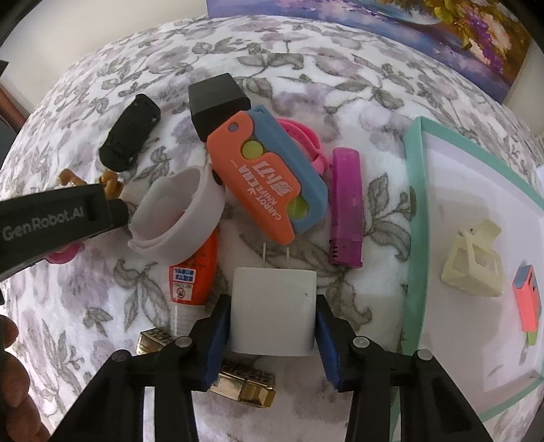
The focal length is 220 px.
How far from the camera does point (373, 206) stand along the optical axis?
0.139 metres

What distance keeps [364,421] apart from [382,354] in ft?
0.102

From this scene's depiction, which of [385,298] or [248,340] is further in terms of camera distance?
[385,298]

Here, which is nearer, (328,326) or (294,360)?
(328,326)

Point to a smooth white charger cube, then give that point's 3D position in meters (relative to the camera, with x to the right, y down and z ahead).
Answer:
(272,310), at (0.000, 0.042, 0.099)

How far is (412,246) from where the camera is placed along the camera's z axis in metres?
0.123

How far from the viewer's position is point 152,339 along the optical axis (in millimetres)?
96

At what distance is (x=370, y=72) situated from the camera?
0.619 ft

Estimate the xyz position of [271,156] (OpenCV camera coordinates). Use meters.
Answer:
(0.000, -0.031, 0.105)

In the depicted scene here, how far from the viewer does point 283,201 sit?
0.110 metres

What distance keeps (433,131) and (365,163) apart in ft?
0.237

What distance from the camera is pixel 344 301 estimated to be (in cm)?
12.0

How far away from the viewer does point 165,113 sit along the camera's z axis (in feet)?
0.573

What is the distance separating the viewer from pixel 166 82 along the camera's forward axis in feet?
0.598

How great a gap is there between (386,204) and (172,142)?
0.169 meters

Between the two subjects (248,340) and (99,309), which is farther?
(99,309)

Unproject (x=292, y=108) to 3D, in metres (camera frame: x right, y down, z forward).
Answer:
(0.017, -0.095, 0.168)

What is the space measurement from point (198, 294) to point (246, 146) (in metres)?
0.080
